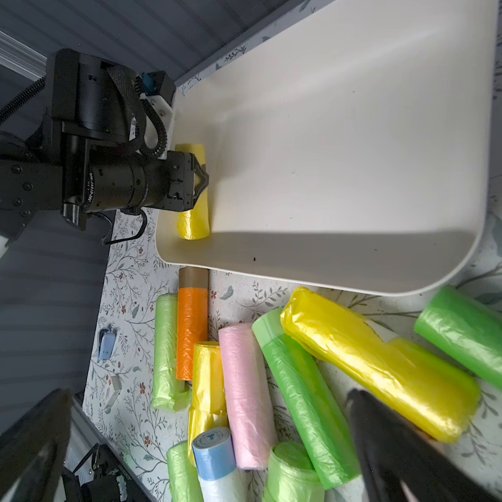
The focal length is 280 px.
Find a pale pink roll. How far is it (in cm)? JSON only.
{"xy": [248, 403], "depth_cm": 29.9}
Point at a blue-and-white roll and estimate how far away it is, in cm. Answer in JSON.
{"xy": [218, 473], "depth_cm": 28.8}
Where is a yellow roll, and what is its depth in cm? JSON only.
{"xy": [427, 389], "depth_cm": 19.8}
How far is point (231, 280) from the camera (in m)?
0.407
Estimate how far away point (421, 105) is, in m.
0.266
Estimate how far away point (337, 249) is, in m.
0.298
